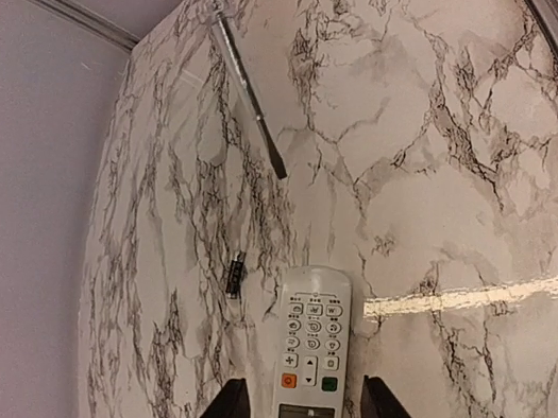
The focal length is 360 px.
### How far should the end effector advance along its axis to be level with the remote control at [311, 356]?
Approximately 3.8 in.

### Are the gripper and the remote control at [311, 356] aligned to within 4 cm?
no

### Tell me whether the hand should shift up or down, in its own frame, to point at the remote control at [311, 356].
Down.

